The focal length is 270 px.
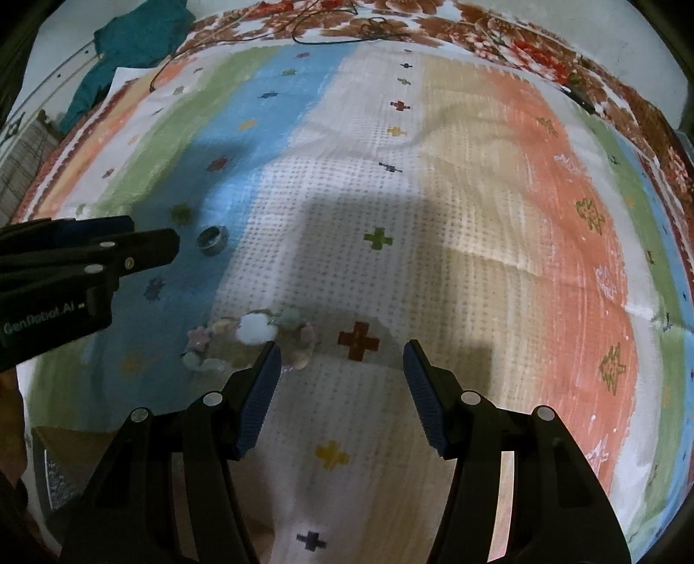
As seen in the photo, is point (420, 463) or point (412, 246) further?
point (412, 246)

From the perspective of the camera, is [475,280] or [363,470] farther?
[475,280]

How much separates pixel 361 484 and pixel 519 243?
0.168 metres

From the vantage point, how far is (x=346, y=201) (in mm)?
159

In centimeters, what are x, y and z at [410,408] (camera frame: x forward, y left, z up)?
(11.5, -3.1, -6.0)

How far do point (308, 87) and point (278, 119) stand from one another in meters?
0.069

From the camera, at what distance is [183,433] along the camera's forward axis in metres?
0.055

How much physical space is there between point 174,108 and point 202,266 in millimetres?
279

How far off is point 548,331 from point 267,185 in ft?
0.672

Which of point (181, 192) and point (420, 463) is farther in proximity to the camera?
point (181, 192)

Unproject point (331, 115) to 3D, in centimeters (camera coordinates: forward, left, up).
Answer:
(20.5, 1.3, 15.0)

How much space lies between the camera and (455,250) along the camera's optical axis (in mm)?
145

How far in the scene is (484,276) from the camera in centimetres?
13.9

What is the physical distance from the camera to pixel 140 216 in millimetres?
172

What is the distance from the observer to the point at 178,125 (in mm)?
223

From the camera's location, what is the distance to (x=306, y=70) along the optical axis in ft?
0.826

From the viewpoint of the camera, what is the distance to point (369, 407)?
11.6 cm

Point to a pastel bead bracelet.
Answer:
[251, 338]
